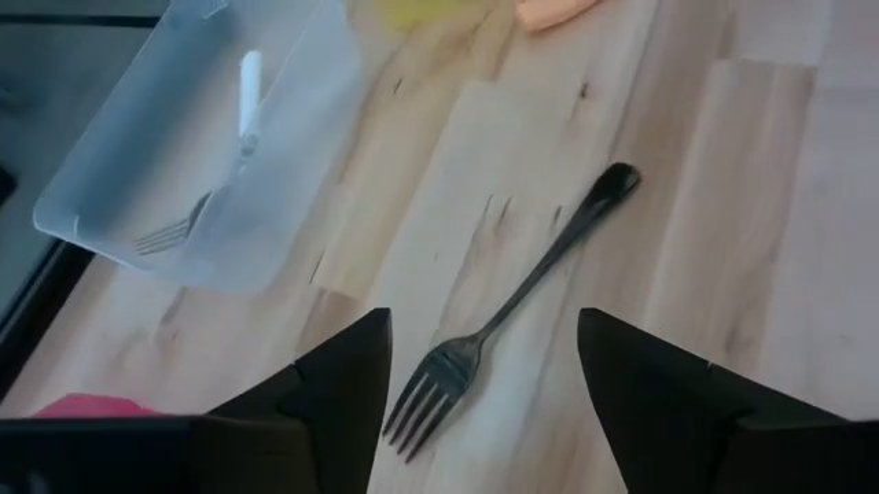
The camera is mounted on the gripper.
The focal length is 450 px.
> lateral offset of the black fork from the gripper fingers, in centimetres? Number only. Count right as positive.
+2.6
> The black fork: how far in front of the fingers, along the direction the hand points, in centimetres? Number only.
9.2
